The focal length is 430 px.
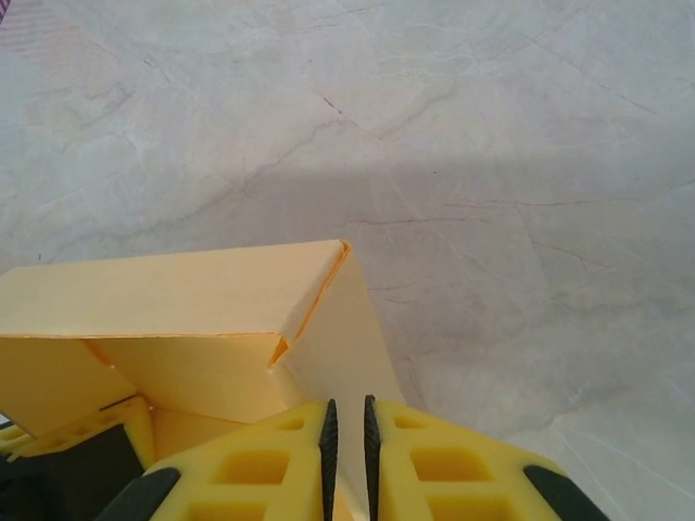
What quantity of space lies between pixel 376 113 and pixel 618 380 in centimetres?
15.6

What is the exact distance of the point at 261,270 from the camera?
118 mm

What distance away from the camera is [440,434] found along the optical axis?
7.2cm

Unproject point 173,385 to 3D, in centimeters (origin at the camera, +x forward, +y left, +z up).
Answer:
(20.2, 8.1, -5.9)

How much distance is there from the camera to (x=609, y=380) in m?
0.142

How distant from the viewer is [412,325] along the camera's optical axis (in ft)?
0.587

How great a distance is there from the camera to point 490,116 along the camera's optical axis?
0.186m

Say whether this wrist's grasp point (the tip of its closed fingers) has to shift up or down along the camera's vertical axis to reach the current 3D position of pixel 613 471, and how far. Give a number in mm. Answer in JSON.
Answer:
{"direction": "down", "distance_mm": 32}

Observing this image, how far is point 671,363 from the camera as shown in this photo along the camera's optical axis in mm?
136

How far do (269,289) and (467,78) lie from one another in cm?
14.8

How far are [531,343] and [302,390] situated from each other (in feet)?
0.326

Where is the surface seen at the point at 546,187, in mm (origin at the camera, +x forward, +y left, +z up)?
(167, -81, 30)

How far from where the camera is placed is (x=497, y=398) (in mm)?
156

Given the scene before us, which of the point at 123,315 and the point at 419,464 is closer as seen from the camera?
the point at 419,464

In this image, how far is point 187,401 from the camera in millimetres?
209

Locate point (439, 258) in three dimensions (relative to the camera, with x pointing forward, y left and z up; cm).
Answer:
(18.1, -4.1, 0.1)

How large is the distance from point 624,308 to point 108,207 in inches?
12.41

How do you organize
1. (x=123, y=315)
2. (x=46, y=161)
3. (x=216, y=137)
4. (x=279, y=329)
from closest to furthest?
(x=279, y=329) < (x=123, y=315) < (x=216, y=137) < (x=46, y=161)

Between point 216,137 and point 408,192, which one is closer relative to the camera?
point 408,192

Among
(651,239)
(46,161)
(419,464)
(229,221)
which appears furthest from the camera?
(46,161)

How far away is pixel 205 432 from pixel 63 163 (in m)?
0.276

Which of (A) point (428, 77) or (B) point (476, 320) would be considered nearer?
(B) point (476, 320)

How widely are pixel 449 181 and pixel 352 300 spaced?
95mm

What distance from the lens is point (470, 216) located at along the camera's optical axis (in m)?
0.179

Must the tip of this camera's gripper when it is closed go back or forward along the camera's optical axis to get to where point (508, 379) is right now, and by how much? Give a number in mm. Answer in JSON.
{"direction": "forward", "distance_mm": 64}

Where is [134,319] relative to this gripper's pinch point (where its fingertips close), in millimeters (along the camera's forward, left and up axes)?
(20, 57, 20)

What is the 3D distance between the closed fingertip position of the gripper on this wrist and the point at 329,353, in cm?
1.8
